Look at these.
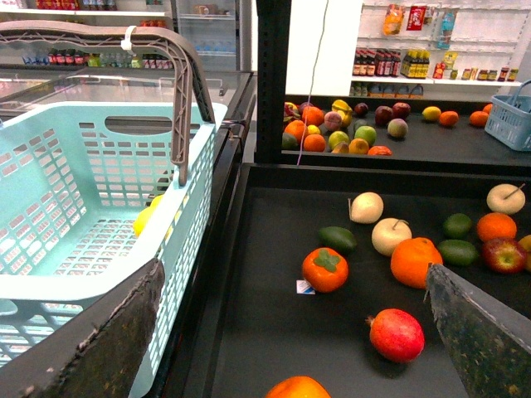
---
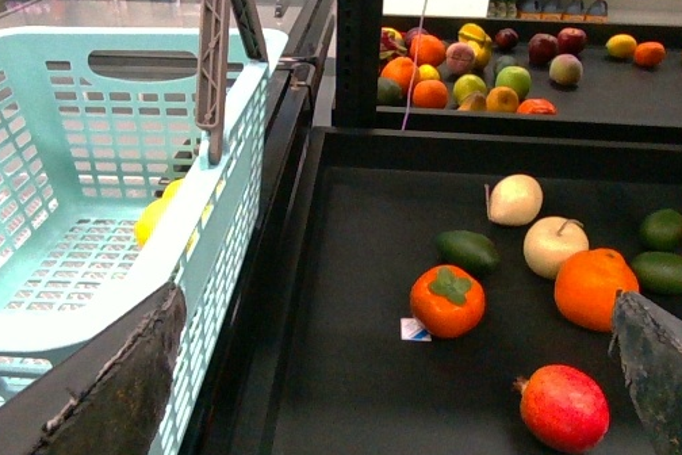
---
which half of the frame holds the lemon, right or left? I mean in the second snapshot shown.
right

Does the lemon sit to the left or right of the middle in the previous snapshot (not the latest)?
right

